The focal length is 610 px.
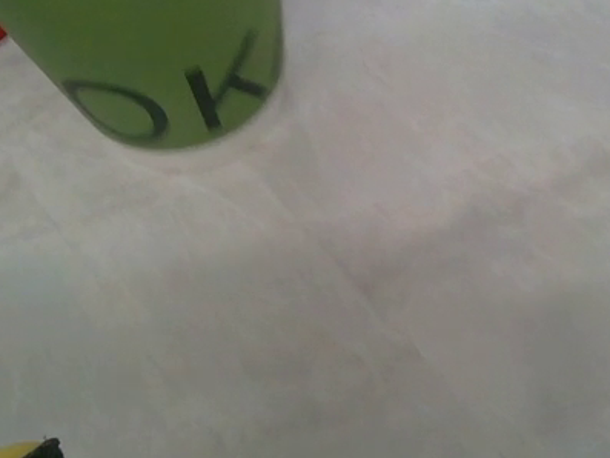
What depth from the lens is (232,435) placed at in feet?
0.510

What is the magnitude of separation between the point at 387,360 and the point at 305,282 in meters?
0.033

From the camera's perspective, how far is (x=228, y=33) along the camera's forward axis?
150 mm

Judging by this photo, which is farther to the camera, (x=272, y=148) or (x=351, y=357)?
(x=272, y=148)

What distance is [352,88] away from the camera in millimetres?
203

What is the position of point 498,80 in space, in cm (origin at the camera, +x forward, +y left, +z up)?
(19.8, -6.5, 5.0)

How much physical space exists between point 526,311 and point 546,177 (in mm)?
44

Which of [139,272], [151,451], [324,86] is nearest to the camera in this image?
[151,451]

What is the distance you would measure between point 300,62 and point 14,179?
3.97 inches

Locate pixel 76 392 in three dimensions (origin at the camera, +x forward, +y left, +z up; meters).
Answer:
(0.166, 0.061, -0.044)

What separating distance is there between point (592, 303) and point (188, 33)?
0.125m

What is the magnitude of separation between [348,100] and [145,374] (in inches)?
4.17

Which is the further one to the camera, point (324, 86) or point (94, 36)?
point (324, 86)

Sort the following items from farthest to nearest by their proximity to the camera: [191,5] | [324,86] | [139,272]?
[324,86] → [139,272] → [191,5]

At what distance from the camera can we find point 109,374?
0.167m

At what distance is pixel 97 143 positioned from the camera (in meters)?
0.205

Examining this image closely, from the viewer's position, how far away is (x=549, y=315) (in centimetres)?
15.9

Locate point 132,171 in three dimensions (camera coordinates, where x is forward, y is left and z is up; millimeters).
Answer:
(198, 54, 18)

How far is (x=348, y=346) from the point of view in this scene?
0.162 meters

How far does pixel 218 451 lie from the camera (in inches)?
6.06

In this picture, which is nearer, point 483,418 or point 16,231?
point 483,418

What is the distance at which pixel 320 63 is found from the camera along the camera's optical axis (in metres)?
0.210

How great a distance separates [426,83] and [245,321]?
99 mm
